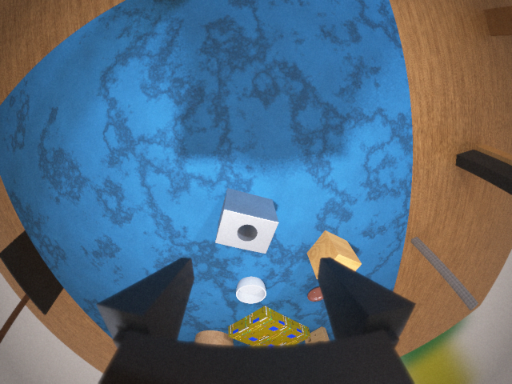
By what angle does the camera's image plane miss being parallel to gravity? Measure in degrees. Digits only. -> 66
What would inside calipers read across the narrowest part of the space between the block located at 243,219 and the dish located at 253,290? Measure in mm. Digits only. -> 121
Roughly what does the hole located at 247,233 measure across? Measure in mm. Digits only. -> 28
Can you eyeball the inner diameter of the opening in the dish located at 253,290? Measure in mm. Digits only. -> 57
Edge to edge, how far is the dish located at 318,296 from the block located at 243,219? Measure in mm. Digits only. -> 207
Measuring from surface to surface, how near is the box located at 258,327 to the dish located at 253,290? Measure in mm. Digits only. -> 51
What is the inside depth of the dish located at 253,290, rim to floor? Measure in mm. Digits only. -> 22
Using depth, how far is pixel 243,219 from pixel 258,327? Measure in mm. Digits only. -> 338
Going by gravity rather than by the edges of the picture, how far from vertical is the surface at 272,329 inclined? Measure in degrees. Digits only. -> 90
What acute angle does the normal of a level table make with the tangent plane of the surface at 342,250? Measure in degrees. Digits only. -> 0
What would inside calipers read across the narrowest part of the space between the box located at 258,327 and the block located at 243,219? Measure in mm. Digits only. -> 226
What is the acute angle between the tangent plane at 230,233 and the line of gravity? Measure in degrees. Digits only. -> 90
